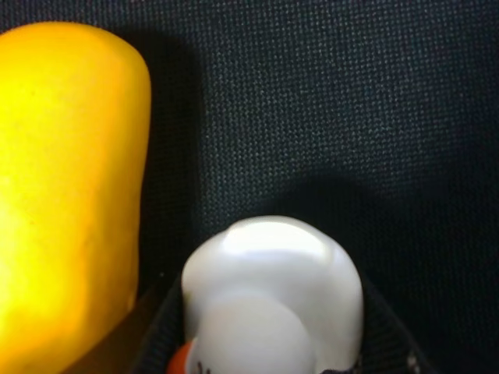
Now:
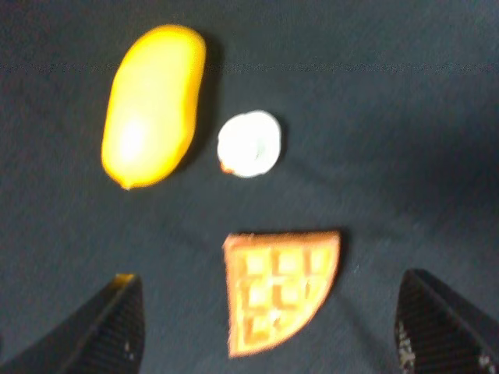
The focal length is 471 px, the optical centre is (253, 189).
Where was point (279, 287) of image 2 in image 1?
out of view
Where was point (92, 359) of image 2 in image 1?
on the gripper
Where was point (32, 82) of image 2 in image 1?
out of view
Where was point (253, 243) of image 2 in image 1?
out of view
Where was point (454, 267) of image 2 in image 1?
out of view
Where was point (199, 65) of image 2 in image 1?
[130, 126]
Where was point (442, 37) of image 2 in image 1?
out of view
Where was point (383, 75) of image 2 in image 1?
out of view
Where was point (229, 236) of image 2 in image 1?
out of view
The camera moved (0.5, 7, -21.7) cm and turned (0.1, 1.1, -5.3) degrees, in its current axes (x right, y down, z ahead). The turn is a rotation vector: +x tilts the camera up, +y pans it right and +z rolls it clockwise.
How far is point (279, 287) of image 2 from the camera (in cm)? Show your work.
In image 1: out of view, so can't triangulate
Depth by eye ~ 33.3 cm
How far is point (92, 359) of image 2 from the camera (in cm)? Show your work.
In image 1: it moves with the camera, so can't triangulate
Depth by eye ~ 9.0 cm
